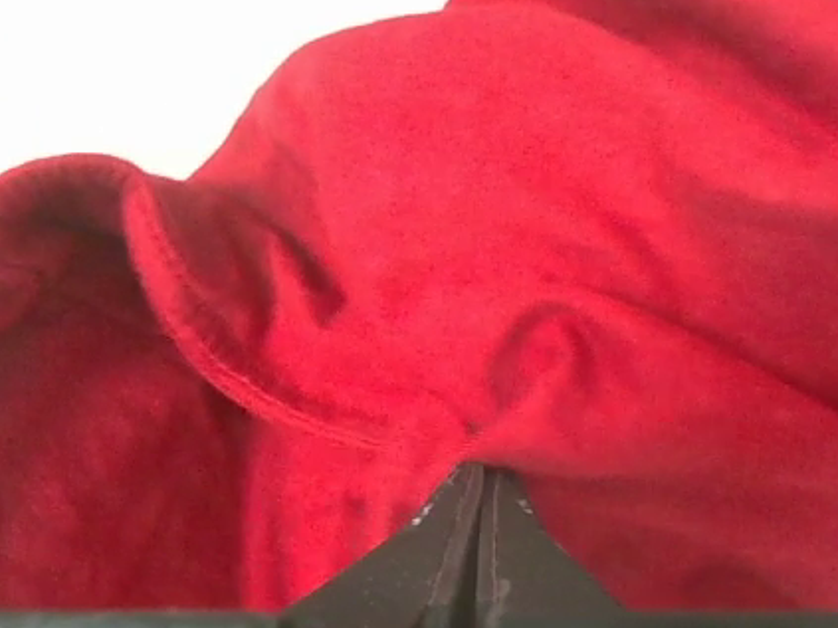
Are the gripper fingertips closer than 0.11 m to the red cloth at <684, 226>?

yep

